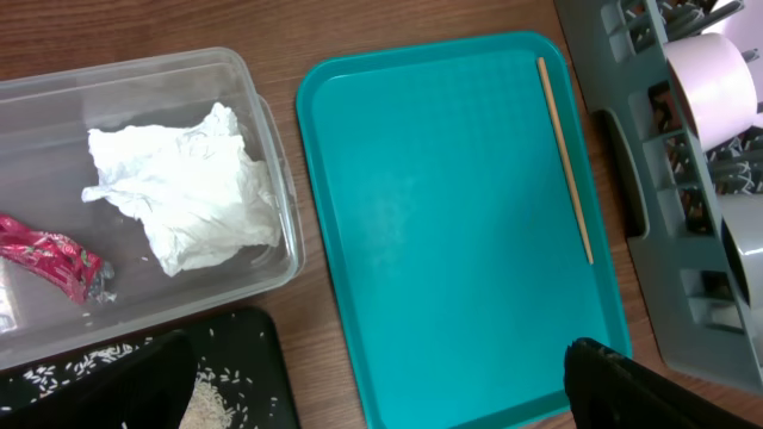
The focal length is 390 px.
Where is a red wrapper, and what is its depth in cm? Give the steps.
Pixel: (54, 257)
Opposite edges: (42, 277), (66, 237)
Apparent span = √((66 − 42)² + (277 − 237)²) = 47 px
Actual span ≈ 3.9 cm
Distance from the camera = focal length × actual span ÷ apparent span = 390 × 3.9 ÷ 47 = 32.4 cm
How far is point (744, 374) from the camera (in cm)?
36.1
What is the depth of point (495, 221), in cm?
42.4
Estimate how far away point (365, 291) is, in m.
0.40
